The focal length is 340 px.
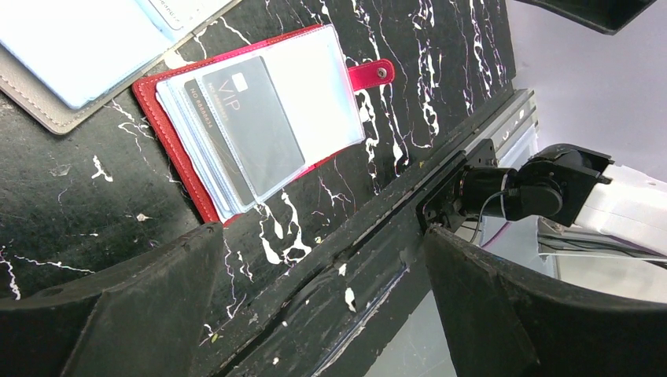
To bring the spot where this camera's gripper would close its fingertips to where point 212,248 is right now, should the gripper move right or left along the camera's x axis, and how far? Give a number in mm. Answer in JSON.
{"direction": "left", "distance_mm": 44}

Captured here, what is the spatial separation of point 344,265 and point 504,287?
24.9 centimetres

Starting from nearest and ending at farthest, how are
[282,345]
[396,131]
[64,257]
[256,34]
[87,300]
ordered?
[87,300] → [64,257] → [256,34] → [282,345] → [396,131]

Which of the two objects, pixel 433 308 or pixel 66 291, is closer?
pixel 66 291

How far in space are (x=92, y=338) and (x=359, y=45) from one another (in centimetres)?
31.1

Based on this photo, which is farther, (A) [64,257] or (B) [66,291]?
(A) [64,257]

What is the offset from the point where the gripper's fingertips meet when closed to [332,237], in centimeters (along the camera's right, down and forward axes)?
(0.7, 2.4, 16.3)

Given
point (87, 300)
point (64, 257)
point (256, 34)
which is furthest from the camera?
point (256, 34)

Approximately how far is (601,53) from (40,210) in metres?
0.686

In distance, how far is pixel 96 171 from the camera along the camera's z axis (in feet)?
0.616

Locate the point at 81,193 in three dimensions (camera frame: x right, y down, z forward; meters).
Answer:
(-0.134, 0.001, 0.184)

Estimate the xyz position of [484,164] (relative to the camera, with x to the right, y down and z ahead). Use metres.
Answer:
(0.229, -0.039, 0.492)

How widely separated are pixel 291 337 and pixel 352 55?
10.09 inches

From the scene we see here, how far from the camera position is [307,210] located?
0.946 feet

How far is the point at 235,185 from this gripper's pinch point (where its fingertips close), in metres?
0.096

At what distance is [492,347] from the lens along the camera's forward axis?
90mm

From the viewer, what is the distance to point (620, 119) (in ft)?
1.748

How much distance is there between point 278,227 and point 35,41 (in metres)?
0.178

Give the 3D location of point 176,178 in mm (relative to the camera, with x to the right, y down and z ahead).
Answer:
(-96, -8, 216)

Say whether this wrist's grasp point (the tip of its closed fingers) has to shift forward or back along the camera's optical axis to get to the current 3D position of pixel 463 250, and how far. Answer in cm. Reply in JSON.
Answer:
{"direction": "back", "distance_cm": 3.9}

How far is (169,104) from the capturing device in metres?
0.199

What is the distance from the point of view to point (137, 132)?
0.657 ft

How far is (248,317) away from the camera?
25.9 centimetres

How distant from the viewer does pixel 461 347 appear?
0.362 ft

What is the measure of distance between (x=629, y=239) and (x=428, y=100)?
24.0 centimetres

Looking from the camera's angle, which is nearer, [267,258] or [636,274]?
[267,258]

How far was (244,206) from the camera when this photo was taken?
0.228m
